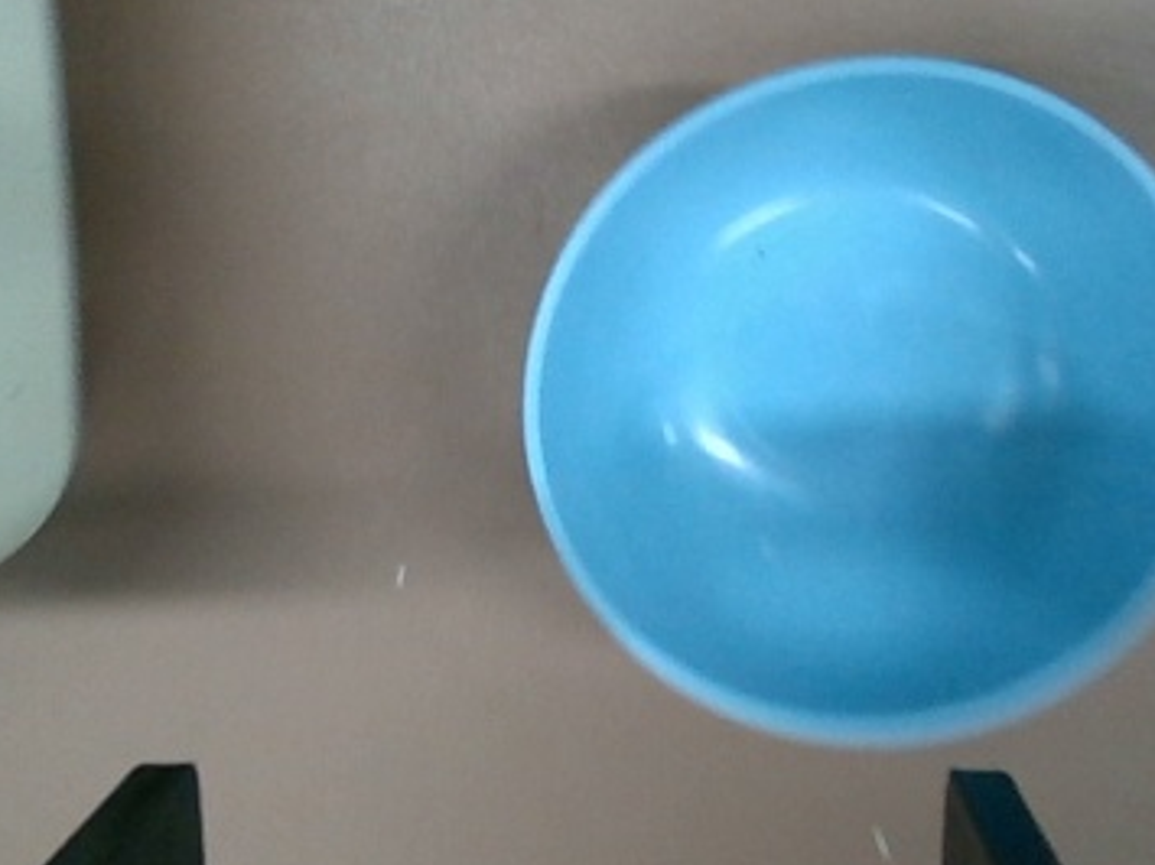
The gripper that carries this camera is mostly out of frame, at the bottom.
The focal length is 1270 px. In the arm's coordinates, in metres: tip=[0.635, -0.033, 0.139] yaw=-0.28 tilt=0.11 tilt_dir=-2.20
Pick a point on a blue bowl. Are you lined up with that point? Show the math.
Blue bowl: at (883, 369)
Where the gripper would land: (611, 621)
Offset right in the image ≈ 0.056 m
Offset up in the image ≈ 0.041 m
Image right, in the arm's axes = (cos(yaw), sin(yaw)) = (cos(-0.28), sin(-0.28)) = (0.961, -0.276)
Image up, in the arm's axes = (-sin(yaw), cos(yaw)) = (0.276, 0.961)
Move = offset right × image right + offset up × image up = 0.056 × (0.961, -0.276) + 0.041 × (0.276, 0.961) = (0.065, 0.024) m
New position = tip + move = (0.635, -0.033) + (0.065, 0.024) = (0.700, -0.009) m
Distance to move = √(0.065² + 0.024²) = 0.069 m
Lined up (within 0.02 m)? 0.069 ≥ 0.02, so no
